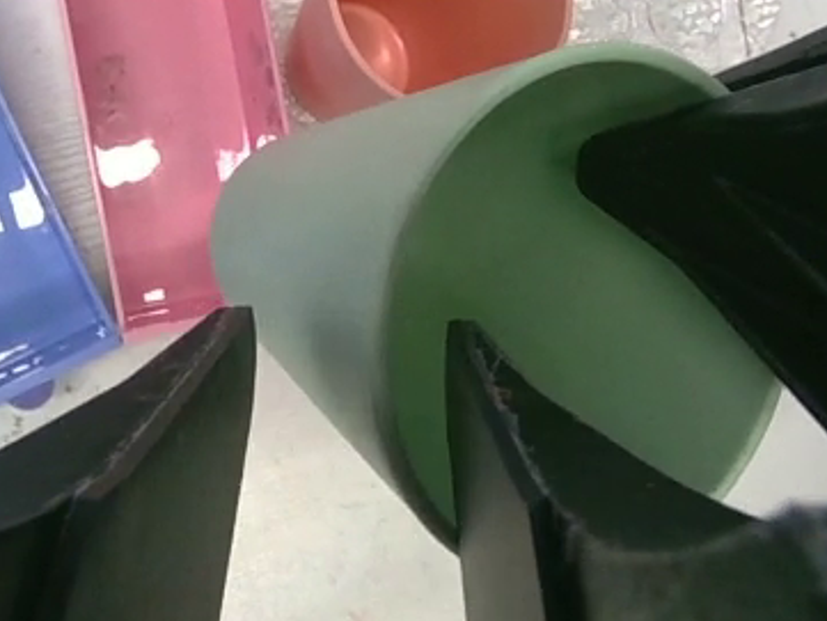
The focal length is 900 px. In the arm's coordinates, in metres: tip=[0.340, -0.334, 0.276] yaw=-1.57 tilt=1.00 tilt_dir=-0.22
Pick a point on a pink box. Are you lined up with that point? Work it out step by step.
Pink box: at (168, 33)
Spot straight below the gripper: (345, 336)
Offset right in the picture ≈ -0.008 m
Offset up in the picture ≈ 0.121 m
Picture right, in the arm's axes = (cos(yaw), sin(yaw)) = (cos(-1.57), sin(-1.57)) = (0.001, -1.000)
Picture up, in the arm's axes = (-sin(yaw), cos(yaw)) = (1.000, 0.001)
Move = offset right × picture right + offset up × picture up = -0.008 × (0.001, -1.000) + 0.121 × (1.000, 0.001) = (0.121, 0.008) m
Target = tip + move = (0.340, -0.334) + (0.121, 0.008) = (0.461, -0.326) m
Length of the move = √(0.121² + 0.008²) = 0.121 m
Lined up (within 0.02 m)? 0.121 ≥ 0.02, so no
